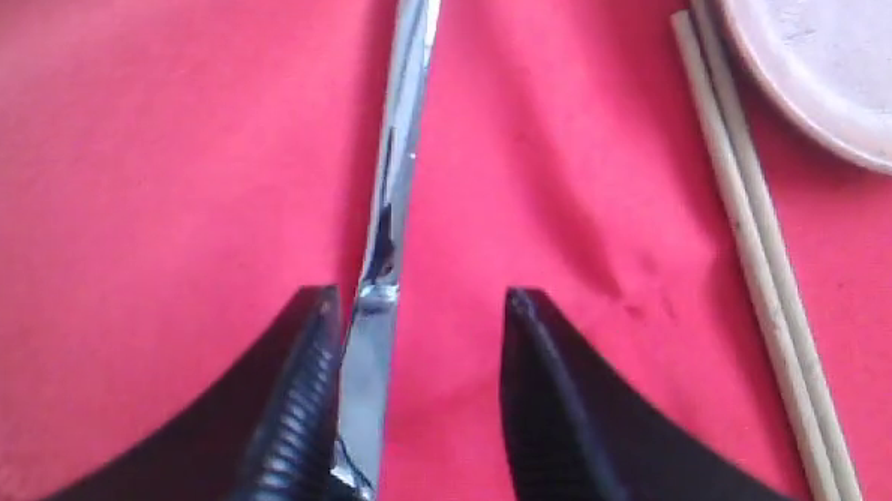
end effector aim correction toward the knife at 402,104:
Left 7mm and up 12mm
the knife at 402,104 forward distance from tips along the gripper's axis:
91mm
